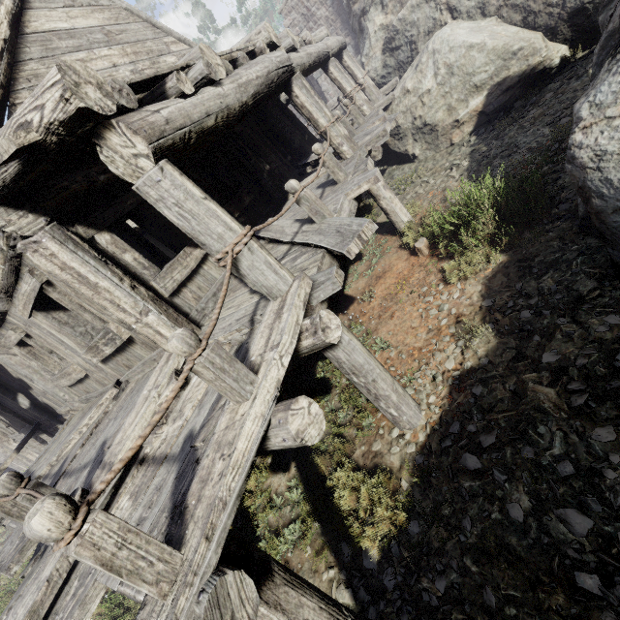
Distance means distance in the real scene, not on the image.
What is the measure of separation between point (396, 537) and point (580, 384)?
8.27 ft

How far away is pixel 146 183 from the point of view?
2.76 m

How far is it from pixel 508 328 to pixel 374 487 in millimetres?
2676

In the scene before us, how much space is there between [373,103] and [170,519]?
1221cm

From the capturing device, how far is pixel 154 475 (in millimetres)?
2961

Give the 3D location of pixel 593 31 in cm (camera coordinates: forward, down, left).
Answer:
(652, -586, -596)

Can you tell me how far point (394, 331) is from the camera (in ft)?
18.2

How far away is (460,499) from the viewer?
3246 mm

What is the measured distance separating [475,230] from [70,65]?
5.44 meters

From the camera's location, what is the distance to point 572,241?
13.8ft

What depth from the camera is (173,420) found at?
3523 millimetres

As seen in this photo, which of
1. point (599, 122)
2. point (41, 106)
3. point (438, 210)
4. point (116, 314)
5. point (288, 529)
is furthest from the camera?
point (438, 210)

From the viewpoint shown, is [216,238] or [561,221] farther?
[561,221]

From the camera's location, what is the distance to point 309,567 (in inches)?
155

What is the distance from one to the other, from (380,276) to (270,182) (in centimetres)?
342

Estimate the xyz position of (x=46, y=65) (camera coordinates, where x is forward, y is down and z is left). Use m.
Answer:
(5.01, -3.95, 4.25)

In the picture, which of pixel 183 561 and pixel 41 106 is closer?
pixel 183 561

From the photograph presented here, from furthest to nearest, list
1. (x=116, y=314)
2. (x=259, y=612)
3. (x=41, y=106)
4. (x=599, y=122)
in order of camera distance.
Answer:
(x=116, y=314), (x=599, y=122), (x=41, y=106), (x=259, y=612)

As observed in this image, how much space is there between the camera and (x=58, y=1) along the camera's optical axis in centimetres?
552

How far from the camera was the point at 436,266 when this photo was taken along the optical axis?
5816mm

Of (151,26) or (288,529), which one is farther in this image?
(151,26)

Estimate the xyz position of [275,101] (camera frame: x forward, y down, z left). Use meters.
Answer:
(10.08, -6.79, 1.12)

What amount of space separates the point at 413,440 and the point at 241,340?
8.37 feet
